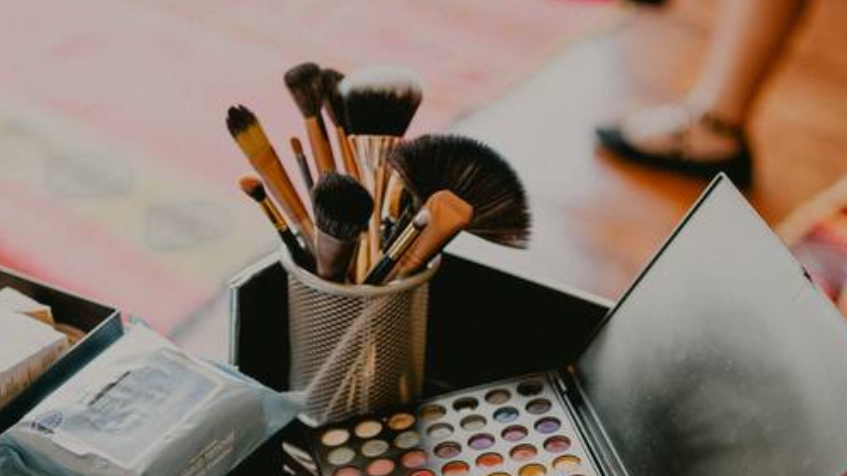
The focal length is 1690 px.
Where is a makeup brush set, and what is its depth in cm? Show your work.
Position in the image: (368, 229)
Endpoints: (358, 410), (375, 65)
Size in the image = √((375 - 358)² + (410 - 65)²) = 345 px
True size ≈ 19.1 cm
Depth = focal length × true size / size in the image = 1690 × 19.1 / 345 = 93.6 cm
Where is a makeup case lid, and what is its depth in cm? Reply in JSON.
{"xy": [730, 394], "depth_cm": 90.7}
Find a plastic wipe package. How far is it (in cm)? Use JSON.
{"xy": [138, 437], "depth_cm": 87.3}
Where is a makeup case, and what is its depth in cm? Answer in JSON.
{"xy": [593, 464], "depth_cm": 95.6}
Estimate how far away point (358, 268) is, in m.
0.937
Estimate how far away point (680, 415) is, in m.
0.925
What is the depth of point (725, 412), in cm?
90.4
